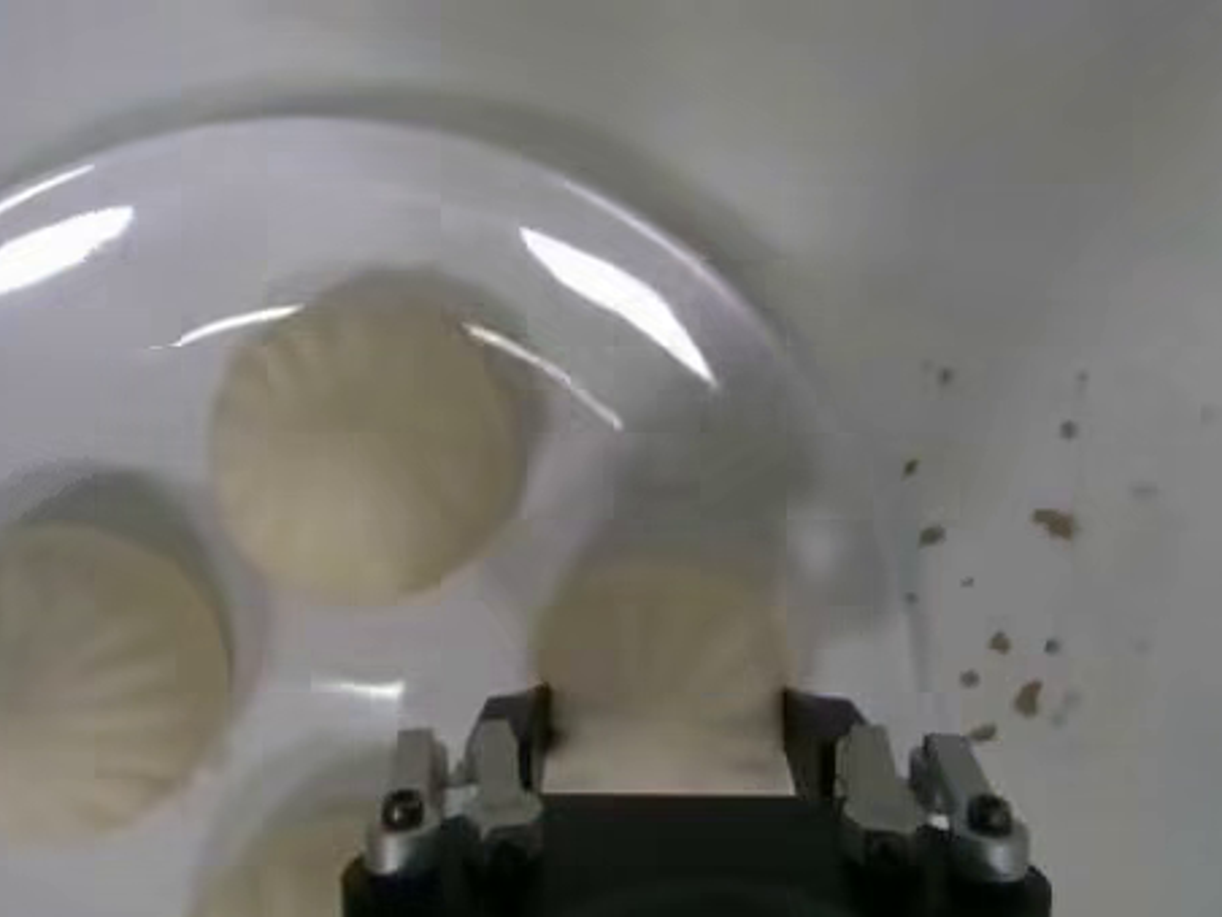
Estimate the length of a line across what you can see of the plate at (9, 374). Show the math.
Physical span ≈ 18.3 cm
Edges: (120, 146), (342, 796)
Apparent span = √((342 - 120)² + (796 - 146)²) = 687 px
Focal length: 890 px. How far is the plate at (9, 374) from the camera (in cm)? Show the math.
Distance from the camera = focal length · physical span / apparent span = 890 · 18.3 / 687 = 23.7 cm
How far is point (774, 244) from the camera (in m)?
0.266
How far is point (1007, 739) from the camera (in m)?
0.276
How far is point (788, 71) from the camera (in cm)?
26.6
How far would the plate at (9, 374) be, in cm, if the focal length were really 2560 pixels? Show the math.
Distance from the camera = focal length · physical span / apparent span = 2560 · 18.3 / 687 = 68.2 cm
